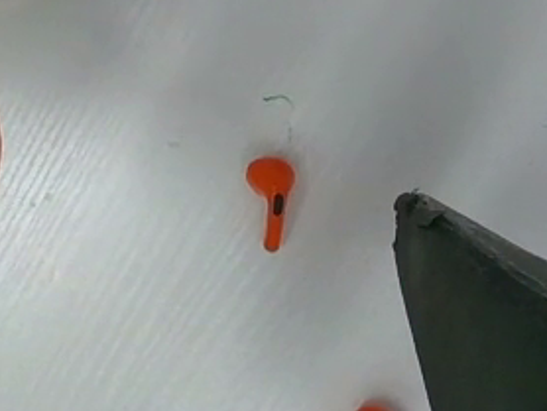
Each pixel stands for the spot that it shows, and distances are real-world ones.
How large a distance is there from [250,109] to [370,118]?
41 mm

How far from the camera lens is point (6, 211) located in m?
0.277

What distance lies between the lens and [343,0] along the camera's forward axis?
26.0cm

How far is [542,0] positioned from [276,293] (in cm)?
13.3

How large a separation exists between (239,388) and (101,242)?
7.1cm

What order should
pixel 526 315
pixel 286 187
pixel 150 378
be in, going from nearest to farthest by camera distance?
pixel 526 315 → pixel 286 187 → pixel 150 378

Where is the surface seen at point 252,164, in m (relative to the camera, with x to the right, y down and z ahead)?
(-0.007, -0.014, 0.264)

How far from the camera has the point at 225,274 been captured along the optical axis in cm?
27.6

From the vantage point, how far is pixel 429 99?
26.3cm

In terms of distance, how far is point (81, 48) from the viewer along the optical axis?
267 mm

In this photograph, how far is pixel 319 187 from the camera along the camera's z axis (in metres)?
0.270

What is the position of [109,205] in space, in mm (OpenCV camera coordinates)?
(-60, 0, 275)

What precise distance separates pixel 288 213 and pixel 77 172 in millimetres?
77

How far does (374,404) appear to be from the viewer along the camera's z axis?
280 millimetres

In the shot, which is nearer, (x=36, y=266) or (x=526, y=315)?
(x=526, y=315)

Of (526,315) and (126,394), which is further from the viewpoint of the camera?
(126,394)

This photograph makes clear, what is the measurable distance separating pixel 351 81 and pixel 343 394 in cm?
10.9

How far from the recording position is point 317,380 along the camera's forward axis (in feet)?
0.918

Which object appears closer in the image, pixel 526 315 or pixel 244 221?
pixel 526 315

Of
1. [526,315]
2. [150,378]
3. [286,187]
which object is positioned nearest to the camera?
[526,315]

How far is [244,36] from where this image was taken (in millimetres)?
263

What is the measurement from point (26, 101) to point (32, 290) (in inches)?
2.76

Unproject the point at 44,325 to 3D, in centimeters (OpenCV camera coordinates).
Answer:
(-8.5, 4.5, 28.3)
